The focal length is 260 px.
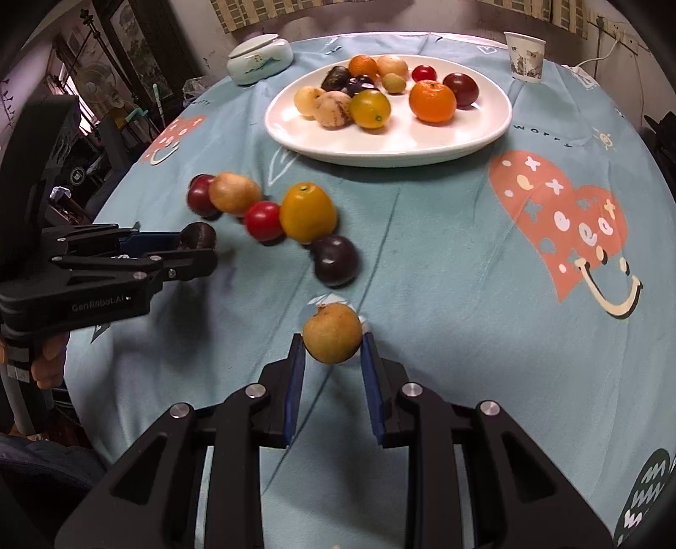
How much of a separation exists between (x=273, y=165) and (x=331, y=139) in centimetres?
6.1

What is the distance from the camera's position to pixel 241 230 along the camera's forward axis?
202 mm

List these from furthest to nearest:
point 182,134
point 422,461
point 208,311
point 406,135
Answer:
point 182,134, point 406,135, point 208,311, point 422,461

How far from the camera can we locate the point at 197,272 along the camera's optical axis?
0.151 meters

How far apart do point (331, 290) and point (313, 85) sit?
10.82 inches

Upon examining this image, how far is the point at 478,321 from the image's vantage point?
131mm

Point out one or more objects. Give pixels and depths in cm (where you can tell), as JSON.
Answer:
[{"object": "plate", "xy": [423, 148]}, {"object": "lidded jar", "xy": [259, 58], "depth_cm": 33.6}, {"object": "paper cup", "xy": [525, 57]}]

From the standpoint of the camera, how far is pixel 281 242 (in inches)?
7.35

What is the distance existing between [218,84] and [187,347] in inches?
23.45

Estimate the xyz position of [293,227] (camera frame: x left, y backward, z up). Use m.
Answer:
(0.026, -0.161, 0.030)

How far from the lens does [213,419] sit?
6.6 centimetres

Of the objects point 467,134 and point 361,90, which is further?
point 361,90

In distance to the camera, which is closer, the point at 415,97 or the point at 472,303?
the point at 472,303

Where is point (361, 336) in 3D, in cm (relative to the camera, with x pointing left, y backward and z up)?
(-1.2, -11.7, -2.8)

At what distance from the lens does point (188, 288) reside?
0.617 ft

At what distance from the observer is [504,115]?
0.529ft

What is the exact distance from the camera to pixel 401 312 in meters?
0.145

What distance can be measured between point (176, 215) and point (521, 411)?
33.6 centimetres
